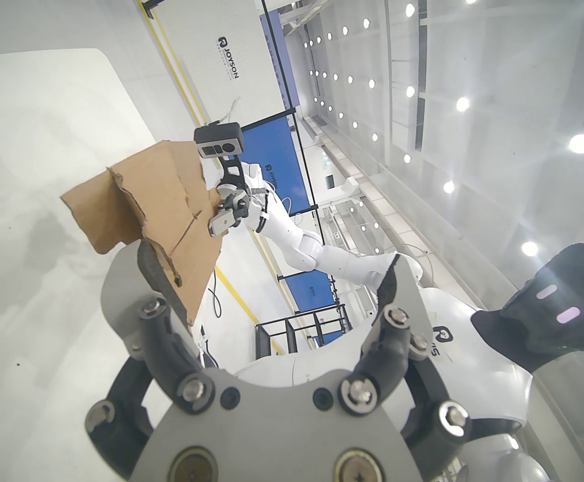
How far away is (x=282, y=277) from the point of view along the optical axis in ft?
15.010

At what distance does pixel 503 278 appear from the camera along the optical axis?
360.5cm

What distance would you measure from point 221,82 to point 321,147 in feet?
16.114

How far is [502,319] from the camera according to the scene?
0.417 meters

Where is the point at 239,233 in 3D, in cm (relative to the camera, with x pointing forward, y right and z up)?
(301.1, -54.6, 14.9)

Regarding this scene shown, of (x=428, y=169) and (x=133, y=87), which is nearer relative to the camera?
(x=133, y=87)

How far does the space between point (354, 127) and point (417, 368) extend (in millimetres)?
7634

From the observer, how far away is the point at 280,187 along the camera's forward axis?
3364mm

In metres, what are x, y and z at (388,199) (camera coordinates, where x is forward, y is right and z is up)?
(6.023, 3.043, 1.257)

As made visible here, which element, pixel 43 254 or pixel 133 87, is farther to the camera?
pixel 133 87

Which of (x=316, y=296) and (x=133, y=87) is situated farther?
(x=316, y=296)

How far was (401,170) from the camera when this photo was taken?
5289mm

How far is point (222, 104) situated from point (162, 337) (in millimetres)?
3157

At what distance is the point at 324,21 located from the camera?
18.206ft

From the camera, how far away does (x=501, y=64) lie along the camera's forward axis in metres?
2.596

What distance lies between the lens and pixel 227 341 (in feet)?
6.160

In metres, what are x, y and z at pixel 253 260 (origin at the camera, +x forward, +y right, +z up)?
(3.266, -0.380, -0.233)

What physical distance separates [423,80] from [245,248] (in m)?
4.647

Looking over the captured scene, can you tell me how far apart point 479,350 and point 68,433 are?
61.4cm

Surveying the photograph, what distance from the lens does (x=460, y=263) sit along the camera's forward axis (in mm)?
4409

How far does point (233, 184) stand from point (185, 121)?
8.070ft

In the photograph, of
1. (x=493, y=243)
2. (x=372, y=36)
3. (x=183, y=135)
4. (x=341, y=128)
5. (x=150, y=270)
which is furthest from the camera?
(x=341, y=128)

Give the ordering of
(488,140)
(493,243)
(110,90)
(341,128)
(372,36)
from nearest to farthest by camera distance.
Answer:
(110,90) → (488,140) → (493,243) → (372,36) → (341,128)
